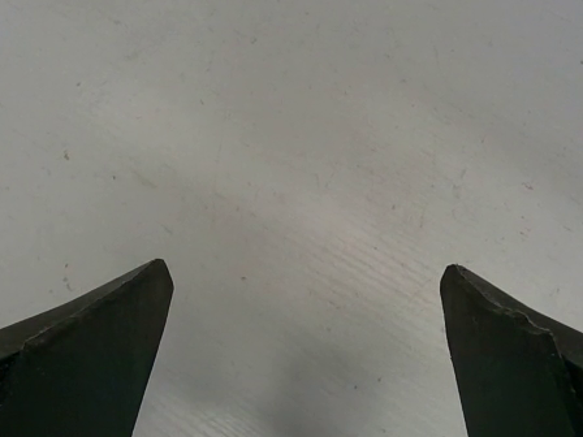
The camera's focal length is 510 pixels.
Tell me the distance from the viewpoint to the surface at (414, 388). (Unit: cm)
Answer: It's about 20.7 cm away.
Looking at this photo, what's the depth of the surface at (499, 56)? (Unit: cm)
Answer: It's 23.3 cm away.
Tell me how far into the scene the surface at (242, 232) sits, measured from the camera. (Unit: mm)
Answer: About 223 mm from the camera.
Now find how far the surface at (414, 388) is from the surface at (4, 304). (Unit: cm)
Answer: About 17.6 cm, straight-line.
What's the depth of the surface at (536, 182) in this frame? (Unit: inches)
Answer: Roughly 8.7 in.
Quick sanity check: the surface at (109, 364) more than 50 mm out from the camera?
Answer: yep
